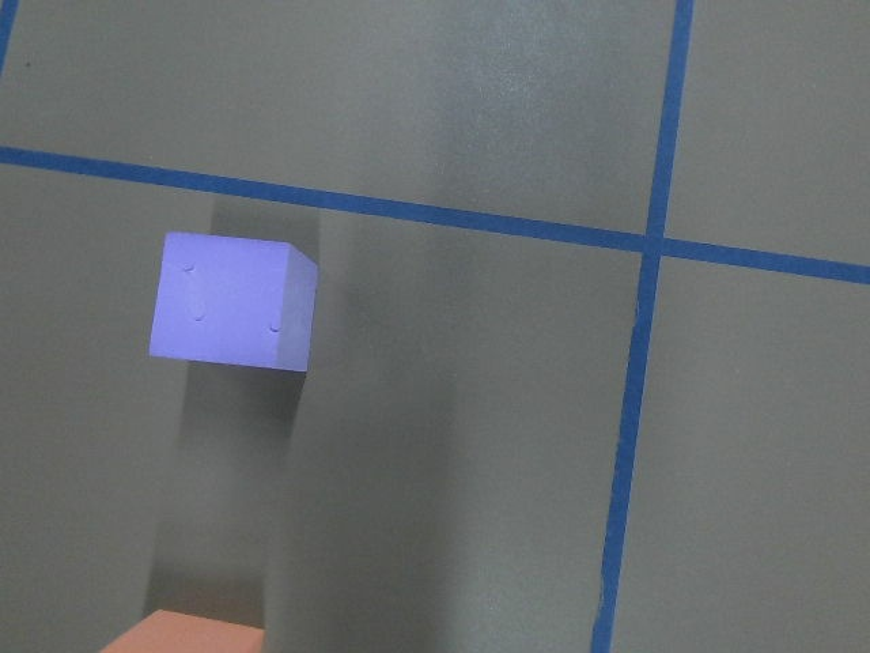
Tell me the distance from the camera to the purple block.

297 millimetres.

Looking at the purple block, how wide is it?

80 millimetres.

